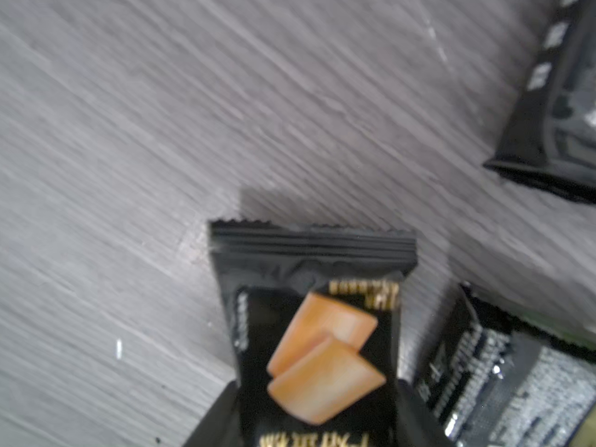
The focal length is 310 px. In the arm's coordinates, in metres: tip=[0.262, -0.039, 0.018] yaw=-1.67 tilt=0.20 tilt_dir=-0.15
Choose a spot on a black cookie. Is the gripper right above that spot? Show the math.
Black cookie: pixel (311, 292)
Where the gripper would land: (307, 402)
Gap right in the image ≈ 0.001 m
Gap up in the image ≈ 0.041 m
Image right, in the arm's axes = (cos(yaw), sin(yaw)) = (cos(-1.67), sin(-1.67)) = (-0.099, -0.995)
Image up, in the arm's axes = (-sin(yaw), cos(yaw)) = (0.995, -0.099)
Move = gap right × image right + gap up × image up = 0.001 × (-0.099, -0.995) + 0.041 × (0.995, -0.099) = (0.041, -0.005) m
Goal = tip + move = (0.262, -0.039) + (0.041, -0.005) = (0.303, -0.044) m
Distance to move = √(0.041² + (-0.005)²) = 0.041 m
Lined up (within 0.02 m)? 0.041 ≥ 0.02, so no
